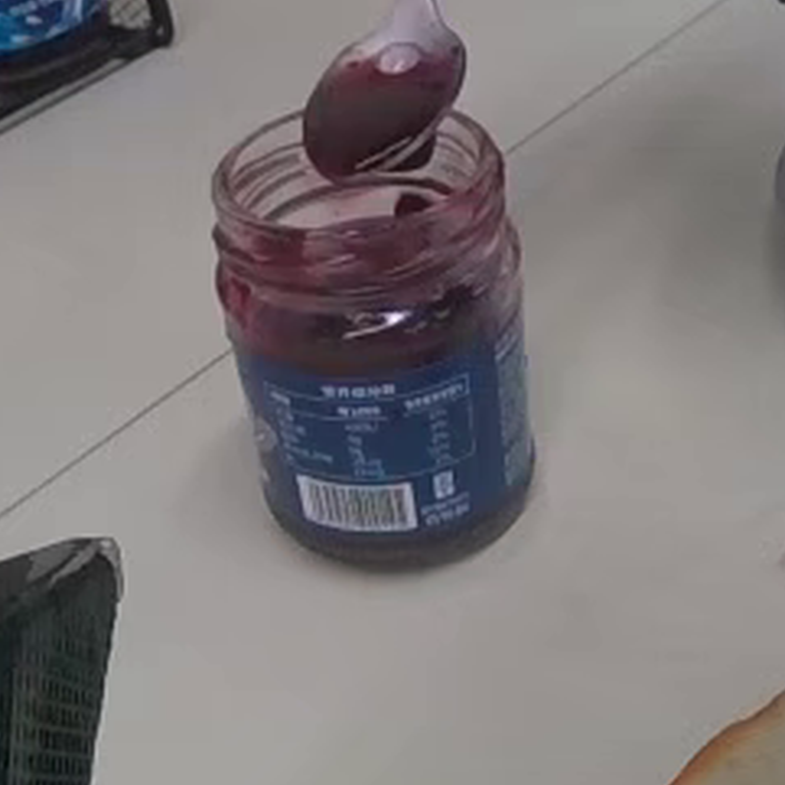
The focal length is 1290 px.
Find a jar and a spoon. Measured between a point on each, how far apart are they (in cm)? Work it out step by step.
Jar: at (366, 288), depth ≈ 22.3 cm
Spoon: at (379, 99), depth ≈ 23.0 cm
Gap in the image plane ≈ 3.5 cm
Depth gap = 23.0 - 22.3 = 0.7 cm
Total distance = sqrt(gap in the image plane^2 + depth gap^2) = sqrt(3.5^2 + 0.7^2) = 3.6 cm
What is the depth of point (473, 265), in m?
0.231
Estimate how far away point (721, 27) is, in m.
0.443
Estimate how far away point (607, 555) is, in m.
0.262
